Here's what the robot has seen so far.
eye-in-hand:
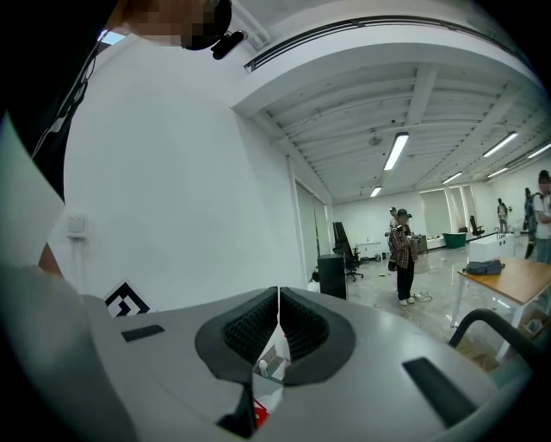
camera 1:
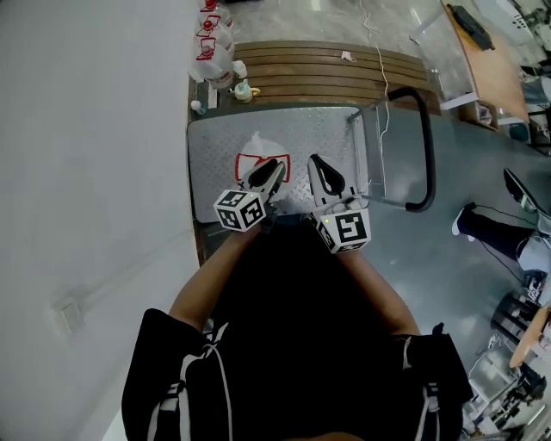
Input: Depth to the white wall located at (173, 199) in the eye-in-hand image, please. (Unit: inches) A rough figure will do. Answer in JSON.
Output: {"estimate_in": 21}
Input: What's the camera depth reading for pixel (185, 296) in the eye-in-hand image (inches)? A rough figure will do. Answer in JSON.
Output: {"estimate_in": 20}
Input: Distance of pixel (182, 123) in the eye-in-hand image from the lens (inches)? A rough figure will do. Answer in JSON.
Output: {"estimate_in": 22}
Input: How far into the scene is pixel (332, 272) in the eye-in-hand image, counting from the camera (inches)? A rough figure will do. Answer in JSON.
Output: {"estimate_in": 71}
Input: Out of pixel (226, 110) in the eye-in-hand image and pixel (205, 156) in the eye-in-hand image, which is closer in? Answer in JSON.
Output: {"estimate": "pixel (205, 156) in the eye-in-hand image"}
